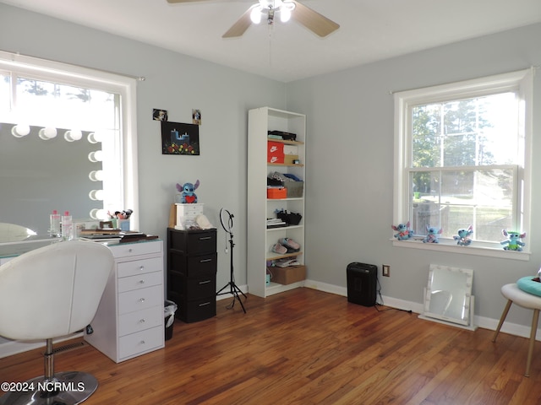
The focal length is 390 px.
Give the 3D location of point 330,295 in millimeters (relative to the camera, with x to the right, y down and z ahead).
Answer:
(690, 1066, 4477)

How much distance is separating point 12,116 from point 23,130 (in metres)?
0.12

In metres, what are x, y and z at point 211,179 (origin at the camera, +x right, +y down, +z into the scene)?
(-0.63, -0.25, 4.20)

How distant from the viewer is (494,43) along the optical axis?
3369mm

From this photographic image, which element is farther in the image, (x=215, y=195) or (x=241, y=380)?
(x=215, y=195)

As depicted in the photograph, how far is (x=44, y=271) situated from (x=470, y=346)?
3.02m

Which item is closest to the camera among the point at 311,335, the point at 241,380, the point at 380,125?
the point at 241,380

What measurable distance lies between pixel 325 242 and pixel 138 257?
2412 millimetres

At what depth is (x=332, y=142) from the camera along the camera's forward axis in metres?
4.54

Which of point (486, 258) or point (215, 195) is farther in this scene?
point (215, 195)

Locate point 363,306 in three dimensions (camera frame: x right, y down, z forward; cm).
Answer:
(96, 108, 407)

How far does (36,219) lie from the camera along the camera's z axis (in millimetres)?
3057

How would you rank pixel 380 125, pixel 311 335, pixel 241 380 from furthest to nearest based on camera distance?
1. pixel 380 125
2. pixel 311 335
3. pixel 241 380

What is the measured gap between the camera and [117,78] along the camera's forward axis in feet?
11.3

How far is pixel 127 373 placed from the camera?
2.60 m

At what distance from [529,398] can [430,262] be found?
1604 millimetres

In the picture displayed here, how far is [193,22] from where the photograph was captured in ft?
10.3

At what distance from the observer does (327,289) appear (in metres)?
4.63

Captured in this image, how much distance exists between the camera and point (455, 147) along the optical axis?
371 centimetres

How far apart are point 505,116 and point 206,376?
324cm

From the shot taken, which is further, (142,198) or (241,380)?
(142,198)

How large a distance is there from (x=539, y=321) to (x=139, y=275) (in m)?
3.16

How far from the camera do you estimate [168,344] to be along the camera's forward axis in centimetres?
307
